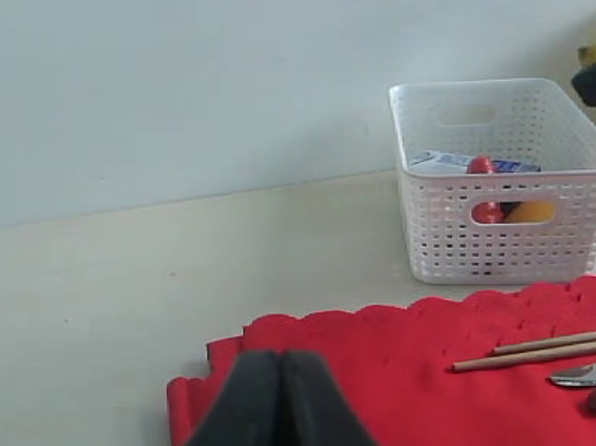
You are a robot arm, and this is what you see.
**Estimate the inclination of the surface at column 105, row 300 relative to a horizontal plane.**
0 deg.

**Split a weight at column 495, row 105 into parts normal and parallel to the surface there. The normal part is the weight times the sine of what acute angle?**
7 deg.

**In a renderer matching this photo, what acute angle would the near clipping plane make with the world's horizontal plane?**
63 deg.

